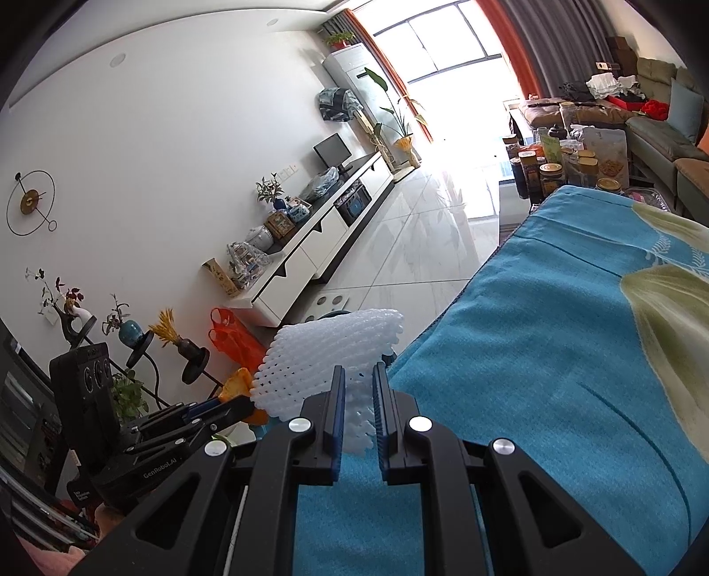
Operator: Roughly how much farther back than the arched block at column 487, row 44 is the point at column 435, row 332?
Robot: Not visible.
